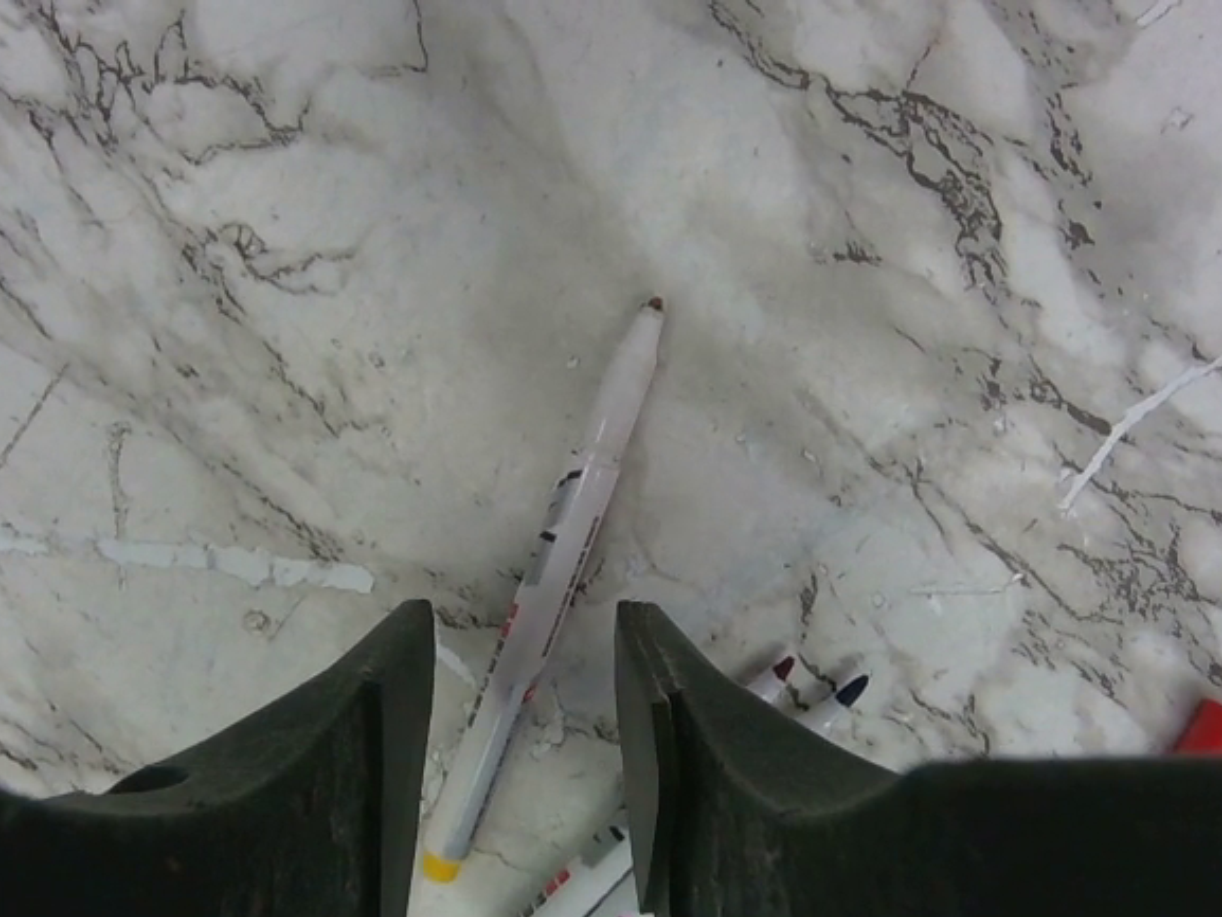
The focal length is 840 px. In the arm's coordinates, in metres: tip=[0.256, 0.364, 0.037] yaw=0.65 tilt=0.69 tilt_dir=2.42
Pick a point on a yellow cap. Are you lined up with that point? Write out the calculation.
Yellow cap: at (439, 869)
Spot straight below the gripper: (535, 596)
Gap right in the picture ~ -0.023 m
Gap up in the picture ~ -0.064 m
Picture right, in the arm's axes = (cos(yaw), sin(yaw)) = (cos(0.65), sin(0.65)) = (0.796, 0.605)
Picture up, in the arm's axes = (-sin(yaw), cos(yaw)) = (-0.605, 0.796)
Move = gap right * picture right + gap up * picture up = -0.023 * (0.796, 0.605) + (-0.064) * (-0.605, 0.796) = (0.020, -0.065) m
Goal = tip + move = (0.256, 0.364) + (0.020, -0.065) = (0.276, 0.299) m
Length of the move = sqrt(0.020**2 + (-0.065)**2) = 0.068 m
Lined up (within 0.02 m)? 0.068 >= 0.02, so no
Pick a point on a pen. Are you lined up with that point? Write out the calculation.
Pen: at (581, 498)
Spot straight below the gripper: (535, 596)
Gap right in the picture ~ 0.008 m
Gap up in the picture ~ 0.019 m
Picture right, in the arm's axes = (cos(yaw), sin(yaw)) = (cos(0.65), sin(0.65)) = (0.796, 0.605)
Picture up, in the arm's axes = (-sin(yaw), cos(yaw)) = (-0.605, 0.796)
Move = gap right * picture right + gap up * picture up = 0.008 * (0.796, 0.605) + 0.019 * (-0.605, 0.796) = (-0.005, 0.020) m
Goal = tip + move = (0.256, 0.364) + (-0.005, 0.020) = (0.251, 0.384) m
Length of the move = sqrt((-0.005)**2 + 0.020**2) = 0.021 m
Lined up (within 0.02 m)? 0.021 >= 0.02, so no
